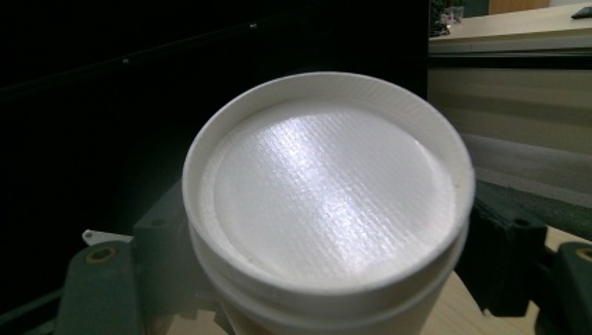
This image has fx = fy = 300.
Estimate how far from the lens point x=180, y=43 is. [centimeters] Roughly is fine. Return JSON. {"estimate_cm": 110}
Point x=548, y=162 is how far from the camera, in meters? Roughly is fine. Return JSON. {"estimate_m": 1.72}
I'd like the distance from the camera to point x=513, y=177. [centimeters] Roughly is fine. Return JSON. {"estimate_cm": 171}
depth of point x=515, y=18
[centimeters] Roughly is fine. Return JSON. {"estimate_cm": 127}
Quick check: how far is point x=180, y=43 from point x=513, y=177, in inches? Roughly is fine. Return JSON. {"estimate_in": 73}
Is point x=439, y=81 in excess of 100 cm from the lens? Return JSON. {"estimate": true}
